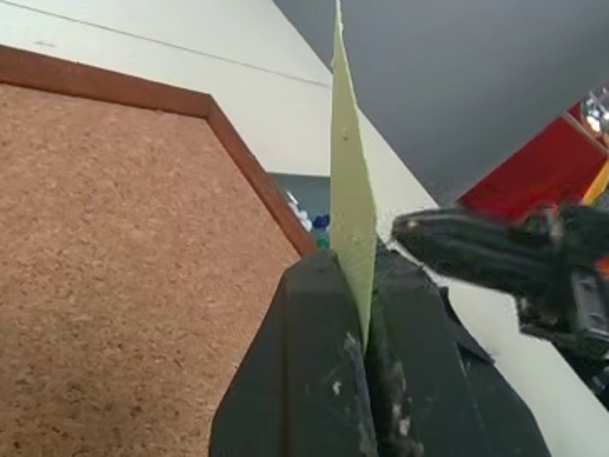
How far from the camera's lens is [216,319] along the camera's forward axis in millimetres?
216

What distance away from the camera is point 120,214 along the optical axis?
214mm

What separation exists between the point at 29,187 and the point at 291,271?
0.135 metres

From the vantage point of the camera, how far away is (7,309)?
155 mm

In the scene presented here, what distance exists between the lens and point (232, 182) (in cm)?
29.7

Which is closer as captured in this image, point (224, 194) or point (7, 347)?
point (7, 347)

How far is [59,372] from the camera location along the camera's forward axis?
0.155 meters

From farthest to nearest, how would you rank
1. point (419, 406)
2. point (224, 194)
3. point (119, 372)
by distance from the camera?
point (224, 194) > point (119, 372) > point (419, 406)

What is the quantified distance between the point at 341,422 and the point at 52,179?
0.165 meters

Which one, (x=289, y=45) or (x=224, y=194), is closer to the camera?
(x=224, y=194)

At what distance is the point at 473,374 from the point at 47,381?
0.114 meters

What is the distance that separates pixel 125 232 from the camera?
8.29 inches

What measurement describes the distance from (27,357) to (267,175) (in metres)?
0.188

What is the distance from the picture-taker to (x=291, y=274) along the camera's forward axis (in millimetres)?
80

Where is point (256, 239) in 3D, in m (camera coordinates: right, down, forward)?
(-0.020, 0.005, 0.276)

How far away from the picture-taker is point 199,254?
0.234 meters

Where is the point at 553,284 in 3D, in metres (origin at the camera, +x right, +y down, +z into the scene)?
(0.112, 0.025, 0.296)
